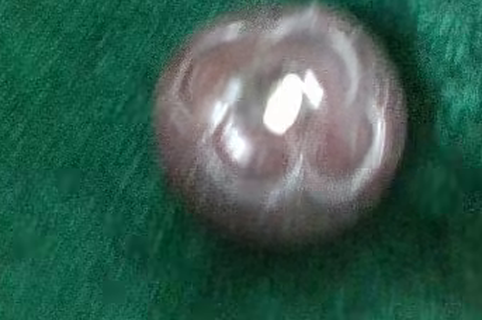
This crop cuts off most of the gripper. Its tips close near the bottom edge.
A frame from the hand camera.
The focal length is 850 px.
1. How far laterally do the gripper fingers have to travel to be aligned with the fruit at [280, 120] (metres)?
right: 0.014 metres
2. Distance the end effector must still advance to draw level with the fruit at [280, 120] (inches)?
approx. 2.5 inches
